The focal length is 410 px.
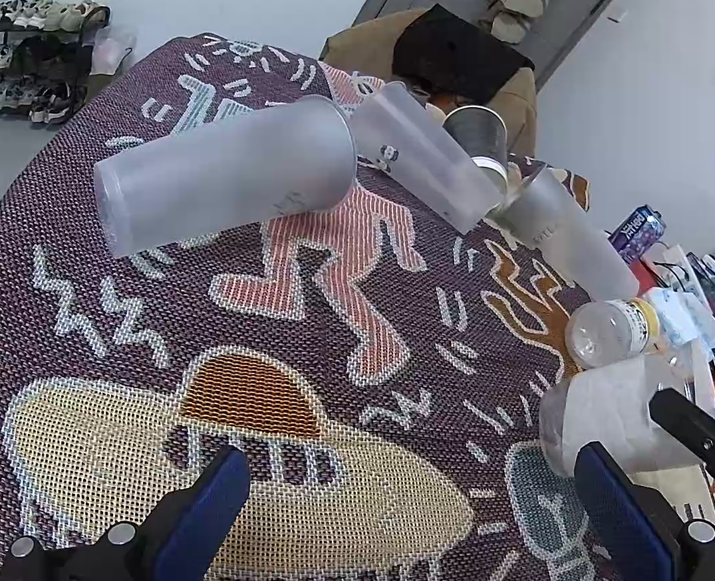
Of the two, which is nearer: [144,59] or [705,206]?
[144,59]

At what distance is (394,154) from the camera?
36.4 cm

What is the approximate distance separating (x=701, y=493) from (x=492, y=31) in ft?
5.56

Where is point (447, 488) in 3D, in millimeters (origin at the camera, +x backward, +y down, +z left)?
(-200, 108, -47)

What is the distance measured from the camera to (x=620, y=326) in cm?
30.3

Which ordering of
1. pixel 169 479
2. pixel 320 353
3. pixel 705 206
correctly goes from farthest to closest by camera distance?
pixel 705 206 > pixel 320 353 > pixel 169 479

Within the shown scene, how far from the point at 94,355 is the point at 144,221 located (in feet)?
0.24

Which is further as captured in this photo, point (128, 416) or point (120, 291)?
point (120, 291)

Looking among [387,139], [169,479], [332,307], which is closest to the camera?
[169,479]

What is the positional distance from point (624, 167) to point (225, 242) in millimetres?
1399

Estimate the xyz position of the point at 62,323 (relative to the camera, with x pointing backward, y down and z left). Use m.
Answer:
(-0.166, 0.011, 0.150)

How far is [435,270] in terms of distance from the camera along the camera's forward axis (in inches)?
13.05

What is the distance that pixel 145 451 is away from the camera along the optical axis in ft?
0.49

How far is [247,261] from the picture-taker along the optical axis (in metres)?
0.25

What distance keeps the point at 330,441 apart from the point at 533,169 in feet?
1.73

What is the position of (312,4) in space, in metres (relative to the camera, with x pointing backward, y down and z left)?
(-1.368, -1.169, 0.221)

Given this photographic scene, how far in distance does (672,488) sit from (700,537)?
0.35 m

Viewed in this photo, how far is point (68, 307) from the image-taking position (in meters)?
0.17

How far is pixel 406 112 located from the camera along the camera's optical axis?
1.195 ft

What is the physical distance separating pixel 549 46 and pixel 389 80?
1.11 m

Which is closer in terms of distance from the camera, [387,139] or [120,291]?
[120,291]

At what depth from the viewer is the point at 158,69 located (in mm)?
339

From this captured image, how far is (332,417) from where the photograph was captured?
20.1cm
